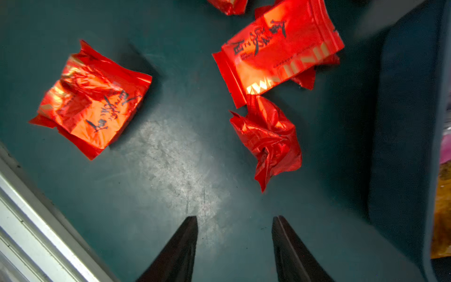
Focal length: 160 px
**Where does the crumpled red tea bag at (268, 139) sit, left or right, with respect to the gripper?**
right

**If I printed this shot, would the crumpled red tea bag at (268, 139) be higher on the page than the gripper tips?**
yes

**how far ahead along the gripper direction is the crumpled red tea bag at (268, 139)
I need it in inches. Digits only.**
2.3

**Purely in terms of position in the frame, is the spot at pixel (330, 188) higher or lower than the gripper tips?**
higher

